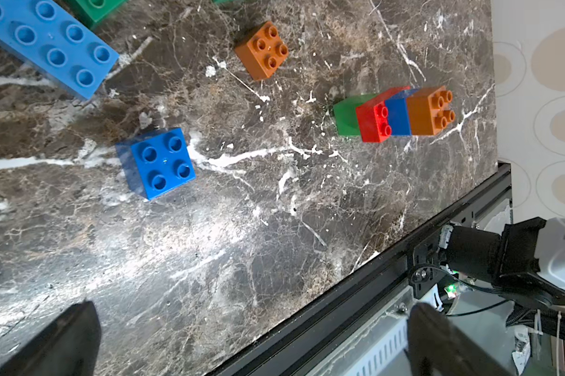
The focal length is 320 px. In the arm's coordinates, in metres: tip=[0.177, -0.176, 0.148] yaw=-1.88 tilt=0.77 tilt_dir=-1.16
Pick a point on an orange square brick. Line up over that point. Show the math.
Orange square brick: at (260, 52)
Where the gripper would land: (123, 224)
Gap right in the picture ≈ 0.100 m
Gap up in the picture ≈ 0.118 m
Picture right, in the arm's axes = (cos(yaw), sin(yaw)) = (cos(-1.88), sin(-1.88)) = (-0.304, -0.953)
Picture up, in the arm's axes = (-sin(yaw), cos(yaw)) = (0.953, -0.304)
Move = gap right * picture right + gap up * picture up = 0.100 * (-0.304, -0.953) + 0.118 * (0.953, -0.304) = (0.082, -0.131) m
Target = tip + move = (0.177, -0.176) + (0.082, -0.131) = (0.259, -0.307) m
Length of the move = sqrt(0.082^2 + (-0.131)^2) = 0.155 m
Already lined up (within 0.02 m)? 0.155 >= 0.02, so no
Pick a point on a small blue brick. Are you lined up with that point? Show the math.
Small blue brick: at (12, 14)
Where the gripper would land: (123, 224)
Gap right in the picture ≈ -0.058 m
Gap up in the picture ≈ 0.112 m
Picture right, in the arm's axes = (cos(yaw), sin(yaw)) = (cos(-1.88), sin(-1.88)) = (-0.304, -0.953)
Picture up, in the arm's axes = (-sin(yaw), cos(yaw)) = (0.953, -0.304)
Move = gap right * picture right + gap up * picture up = -0.058 * (-0.304, -0.953) + 0.112 * (0.953, -0.304) = (0.124, 0.021) m
Target = tip + move = (0.177, -0.176) + (0.124, 0.021) = (0.301, -0.155) m
Length of the move = sqrt(0.124^2 + 0.021^2) = 0.126 m
Lined up (within 0.02 m)? 0.126 >= 0.02, so no
